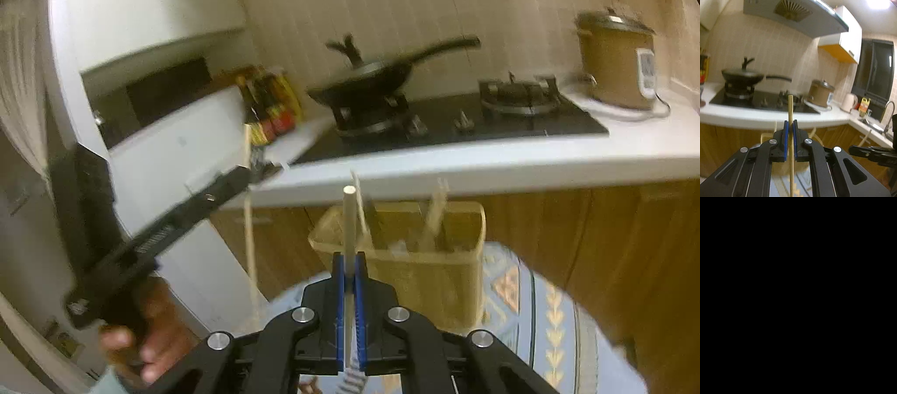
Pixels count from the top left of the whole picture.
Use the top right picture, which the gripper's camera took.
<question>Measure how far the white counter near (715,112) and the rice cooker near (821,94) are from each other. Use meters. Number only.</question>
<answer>0.840</answer>
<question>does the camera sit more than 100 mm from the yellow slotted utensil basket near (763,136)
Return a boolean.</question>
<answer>true</answer>
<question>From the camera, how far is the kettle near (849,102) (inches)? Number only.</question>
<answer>40.6</answer>
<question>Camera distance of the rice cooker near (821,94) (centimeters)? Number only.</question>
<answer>88.3</answer>
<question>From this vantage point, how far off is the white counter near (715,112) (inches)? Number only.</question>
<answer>10.4</answer>
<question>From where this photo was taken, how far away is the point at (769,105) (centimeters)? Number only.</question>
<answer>52.4</answer>
